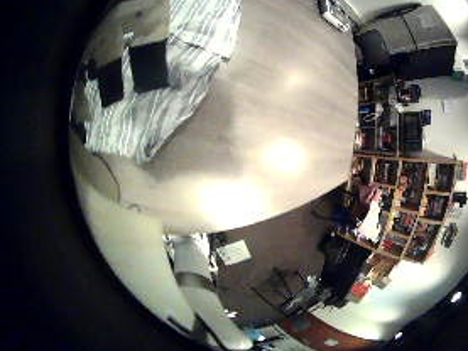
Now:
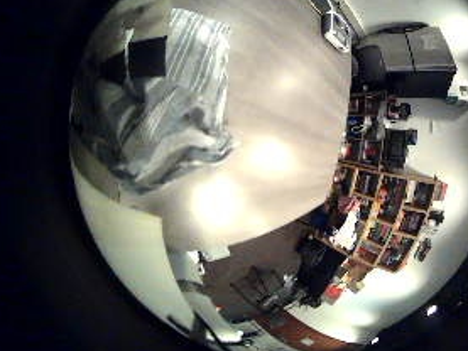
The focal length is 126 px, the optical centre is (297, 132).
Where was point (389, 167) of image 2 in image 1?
[406, 152]
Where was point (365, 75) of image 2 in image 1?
[370, 60]
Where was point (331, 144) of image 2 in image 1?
[346, 116]
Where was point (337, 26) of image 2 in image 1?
[333, 7]
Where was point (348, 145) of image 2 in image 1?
[363, 135]
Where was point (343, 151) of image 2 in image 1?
[358, 141]
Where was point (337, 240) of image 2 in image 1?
[361, 232]
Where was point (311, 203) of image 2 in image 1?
[333, 179]
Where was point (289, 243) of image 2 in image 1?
[312, 242]
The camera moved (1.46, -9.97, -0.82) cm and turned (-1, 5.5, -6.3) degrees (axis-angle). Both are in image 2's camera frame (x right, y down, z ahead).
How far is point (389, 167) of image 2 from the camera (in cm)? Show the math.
Same point in image 1: (406, 152)
Lens distortion: too large to triangulate
Estimated depth ≈ 157.1 cm
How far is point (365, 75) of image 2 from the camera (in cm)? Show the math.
Same point in image 1: (370, 60)
Lens distortion: too large to triangulate
Estimated depth ≈ 124.0 cm
